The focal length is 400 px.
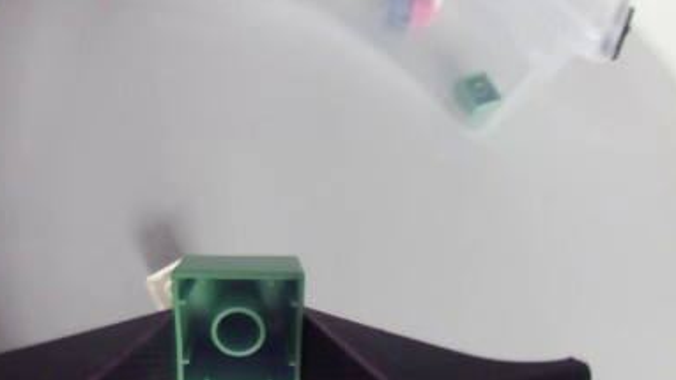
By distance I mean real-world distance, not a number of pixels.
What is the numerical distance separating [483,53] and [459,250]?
0.150 metres

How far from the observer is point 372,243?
30.3 centimetres

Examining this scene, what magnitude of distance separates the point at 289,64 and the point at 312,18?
6.6cm

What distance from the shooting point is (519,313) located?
0.298m

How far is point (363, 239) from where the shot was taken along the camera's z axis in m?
0.303

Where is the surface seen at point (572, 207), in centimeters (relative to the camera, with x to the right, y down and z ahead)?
(22.8, 1.3, 34.0)

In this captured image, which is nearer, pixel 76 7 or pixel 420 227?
pixel 420 227

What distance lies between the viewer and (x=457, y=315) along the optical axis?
29.2 cm

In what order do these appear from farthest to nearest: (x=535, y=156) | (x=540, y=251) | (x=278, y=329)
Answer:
(x=535, y=156), (x=540, y=251), (x=278, y=329)

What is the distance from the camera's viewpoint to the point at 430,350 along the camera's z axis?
0.065 metres

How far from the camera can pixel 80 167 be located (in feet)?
0.967

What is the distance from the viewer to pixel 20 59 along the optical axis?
330 mm

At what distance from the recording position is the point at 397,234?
0.308m

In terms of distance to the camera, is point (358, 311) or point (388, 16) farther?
point (388, 16)

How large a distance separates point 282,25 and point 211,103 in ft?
0.366

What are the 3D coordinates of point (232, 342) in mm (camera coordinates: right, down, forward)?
(-24, 37, 90)

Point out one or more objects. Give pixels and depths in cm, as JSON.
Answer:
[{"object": "green brick", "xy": [239, 324], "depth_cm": 9.5}]

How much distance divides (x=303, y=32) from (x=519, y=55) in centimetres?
21.0
